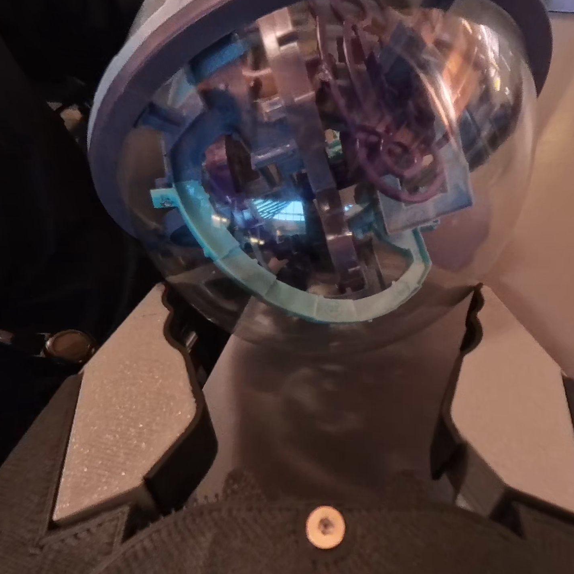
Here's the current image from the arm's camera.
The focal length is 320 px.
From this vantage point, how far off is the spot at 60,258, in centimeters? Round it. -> 28 cm
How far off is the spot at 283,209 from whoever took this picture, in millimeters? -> 87 mm
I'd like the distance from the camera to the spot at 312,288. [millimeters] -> 94 mm
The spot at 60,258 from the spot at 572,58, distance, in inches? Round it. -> 20 in
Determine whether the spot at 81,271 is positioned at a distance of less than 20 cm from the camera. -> no
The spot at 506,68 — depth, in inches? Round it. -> 3 in
